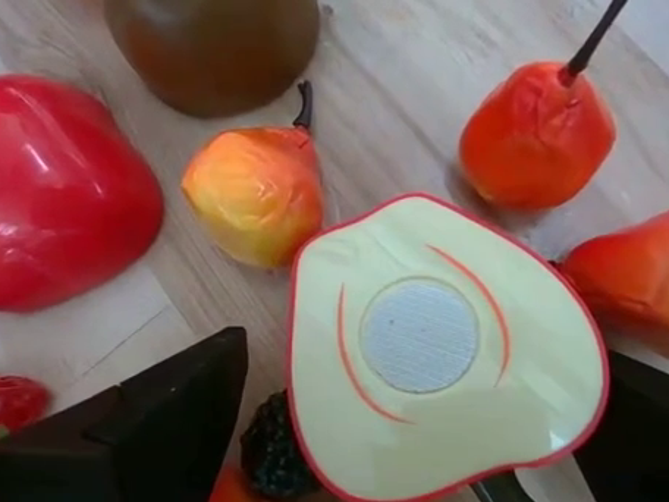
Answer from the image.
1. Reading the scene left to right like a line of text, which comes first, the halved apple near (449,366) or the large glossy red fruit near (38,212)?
the large glossy red fruit
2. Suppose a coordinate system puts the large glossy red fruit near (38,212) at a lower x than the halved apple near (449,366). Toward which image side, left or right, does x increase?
right
